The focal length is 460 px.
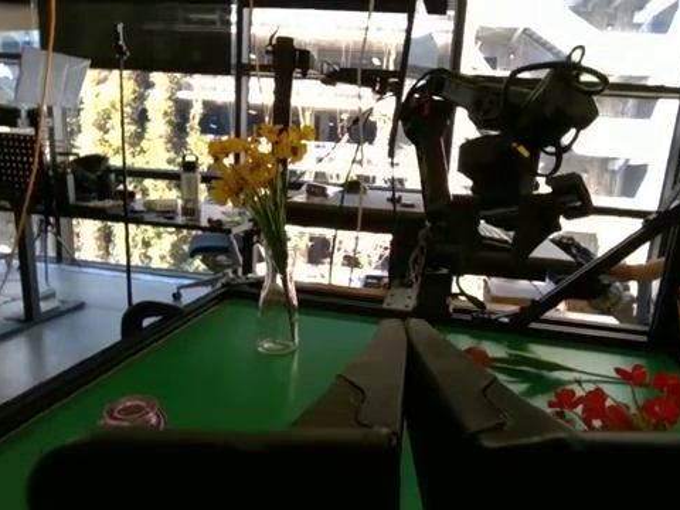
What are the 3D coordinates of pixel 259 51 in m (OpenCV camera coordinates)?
(-0.545, -1.394, 3.183)

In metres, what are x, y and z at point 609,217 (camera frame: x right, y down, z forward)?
(1.922, -0.267, 3.155)

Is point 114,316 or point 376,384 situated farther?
point 114,316

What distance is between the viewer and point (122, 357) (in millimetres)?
556

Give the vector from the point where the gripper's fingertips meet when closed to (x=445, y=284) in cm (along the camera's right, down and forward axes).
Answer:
(15.7, 2.7, 63.4)

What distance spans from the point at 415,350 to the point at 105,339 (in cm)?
287.0

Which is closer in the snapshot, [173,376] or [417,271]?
[173,376]

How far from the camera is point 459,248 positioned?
2.303 ft

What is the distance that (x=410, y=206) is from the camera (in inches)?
43.35

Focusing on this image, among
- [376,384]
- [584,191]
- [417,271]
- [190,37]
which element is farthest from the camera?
[190,37]

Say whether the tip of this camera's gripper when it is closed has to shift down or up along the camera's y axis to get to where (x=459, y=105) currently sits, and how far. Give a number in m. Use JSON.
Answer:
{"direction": "up", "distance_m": 0.250}

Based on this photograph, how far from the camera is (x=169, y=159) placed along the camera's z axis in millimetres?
3499

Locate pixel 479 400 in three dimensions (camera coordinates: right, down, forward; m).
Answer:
(0.020, 0.021, 0.064)

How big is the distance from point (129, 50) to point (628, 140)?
355.0 centimetres

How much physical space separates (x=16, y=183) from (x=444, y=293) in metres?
2.19

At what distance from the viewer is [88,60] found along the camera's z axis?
3153mm

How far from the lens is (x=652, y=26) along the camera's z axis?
9.140 ft

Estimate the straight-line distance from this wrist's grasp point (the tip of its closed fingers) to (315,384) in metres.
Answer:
0.44

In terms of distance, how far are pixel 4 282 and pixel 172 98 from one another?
5.386 feet

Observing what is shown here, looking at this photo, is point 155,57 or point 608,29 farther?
point 155,57

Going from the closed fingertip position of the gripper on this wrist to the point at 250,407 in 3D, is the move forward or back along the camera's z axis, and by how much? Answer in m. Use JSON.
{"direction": "forward", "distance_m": 0.365}

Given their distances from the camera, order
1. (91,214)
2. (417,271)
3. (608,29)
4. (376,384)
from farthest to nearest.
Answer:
(608,29) → (91,214) → (417,271) → (376,384)

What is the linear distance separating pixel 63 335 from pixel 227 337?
2.42 m

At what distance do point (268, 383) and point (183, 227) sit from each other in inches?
65.05

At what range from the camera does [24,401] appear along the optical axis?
436 millimetres

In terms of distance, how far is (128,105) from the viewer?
3.46 m

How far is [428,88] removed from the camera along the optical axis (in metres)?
0.77
